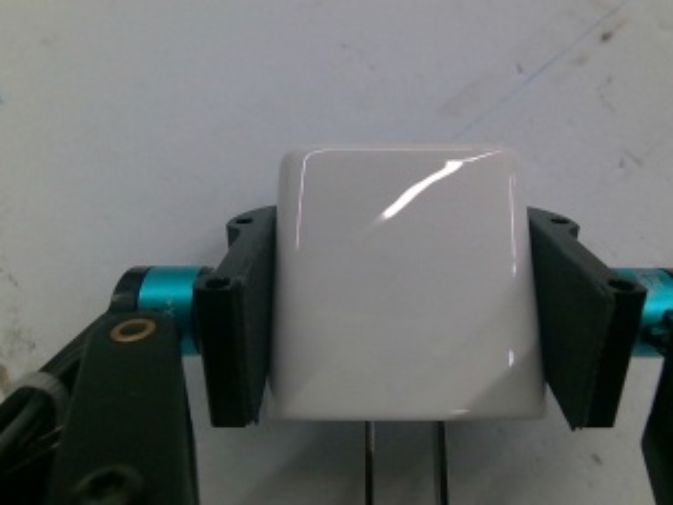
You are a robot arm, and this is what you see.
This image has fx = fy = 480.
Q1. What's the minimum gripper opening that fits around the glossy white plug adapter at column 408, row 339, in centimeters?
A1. 4.0 cm

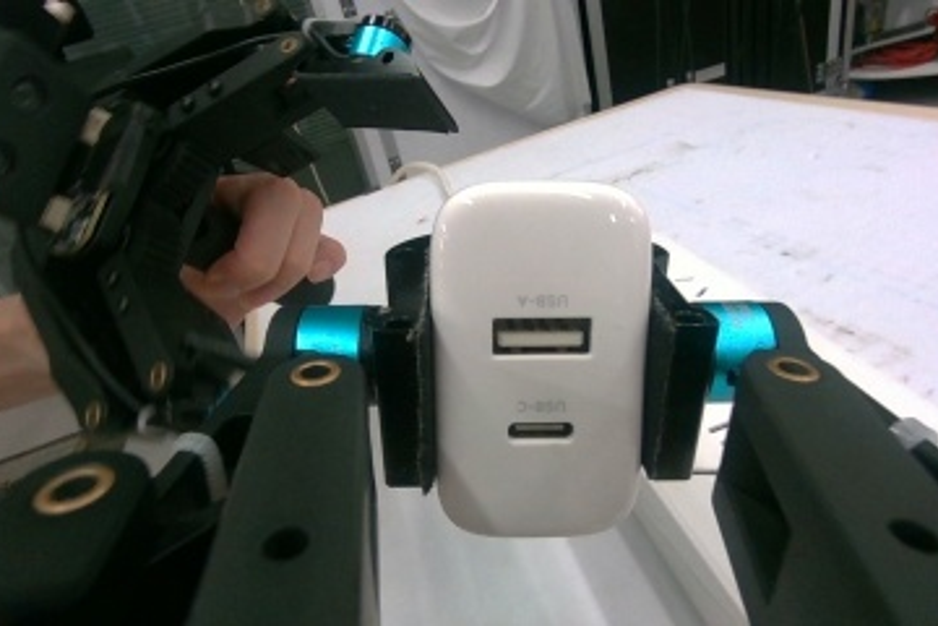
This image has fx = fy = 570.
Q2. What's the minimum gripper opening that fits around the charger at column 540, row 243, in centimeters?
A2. 3.3 cm

